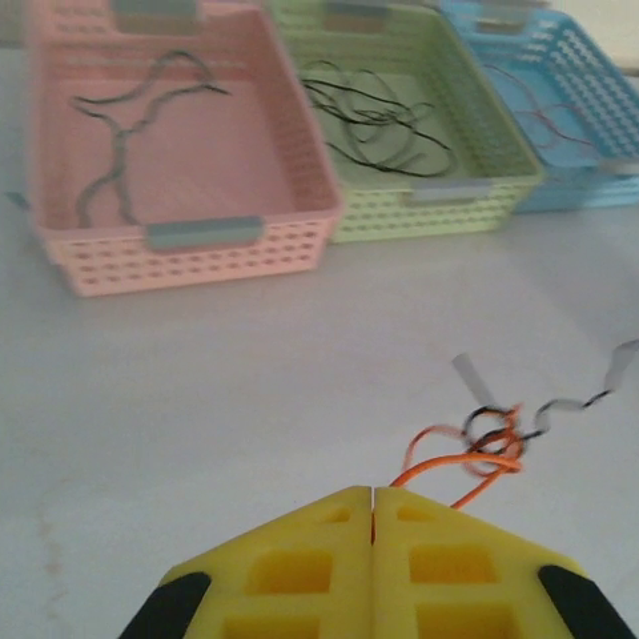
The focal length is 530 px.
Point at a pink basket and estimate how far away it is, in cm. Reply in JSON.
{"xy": [237, 160], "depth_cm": 50.8}
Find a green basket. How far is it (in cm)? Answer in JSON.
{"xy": [406, 43], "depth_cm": 63.3}
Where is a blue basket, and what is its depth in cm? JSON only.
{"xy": [586, 129], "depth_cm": 69.1}
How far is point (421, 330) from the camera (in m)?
0.456
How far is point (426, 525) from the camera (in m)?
0.076
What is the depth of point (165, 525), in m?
0.325
